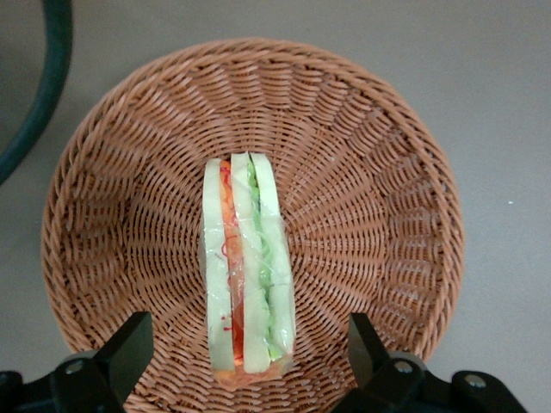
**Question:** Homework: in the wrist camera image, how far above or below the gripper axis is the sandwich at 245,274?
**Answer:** Up: 1.2 centimeters

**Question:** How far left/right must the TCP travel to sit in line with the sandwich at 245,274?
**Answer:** Left: 0.6 centimeters

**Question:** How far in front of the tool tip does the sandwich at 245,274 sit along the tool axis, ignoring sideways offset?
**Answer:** 2.7 centimeters

